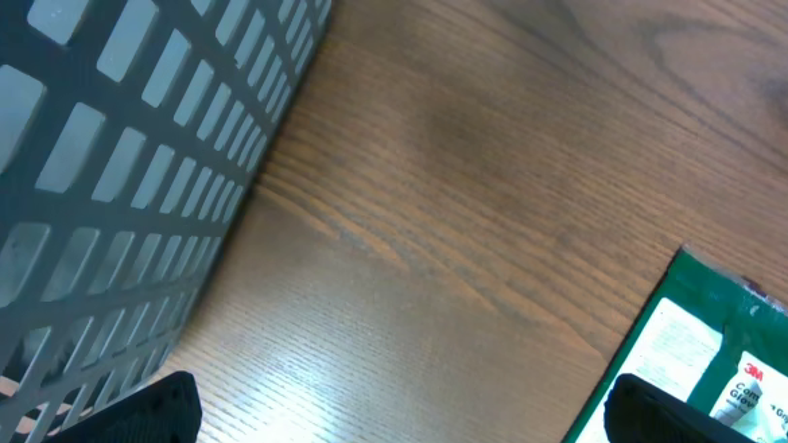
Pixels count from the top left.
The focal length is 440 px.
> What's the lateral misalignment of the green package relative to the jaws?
23.7 centimetres right
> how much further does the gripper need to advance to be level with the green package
18.6 centimetres
